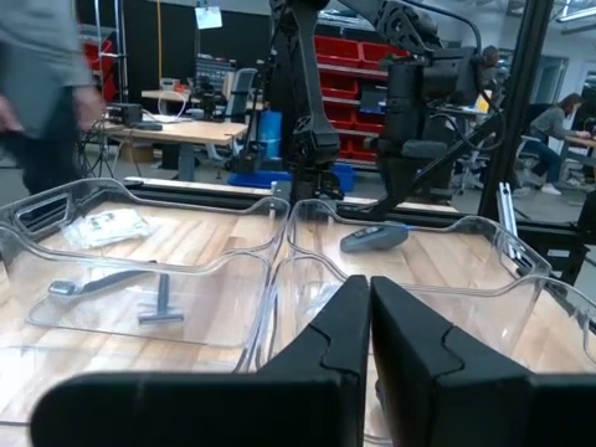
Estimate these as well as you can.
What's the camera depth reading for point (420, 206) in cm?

roughly 82.3 cm

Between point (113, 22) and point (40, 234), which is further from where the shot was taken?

point (113, 22)

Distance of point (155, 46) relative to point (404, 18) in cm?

roughly 447.9 cm

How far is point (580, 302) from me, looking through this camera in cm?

roughly 49.3 cm

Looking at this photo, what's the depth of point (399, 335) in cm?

roughly 7.5 cm

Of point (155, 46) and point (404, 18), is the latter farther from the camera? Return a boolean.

false

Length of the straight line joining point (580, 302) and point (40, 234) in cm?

roughly 74.4 cm

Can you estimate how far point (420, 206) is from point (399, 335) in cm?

roughly 78.7 cm

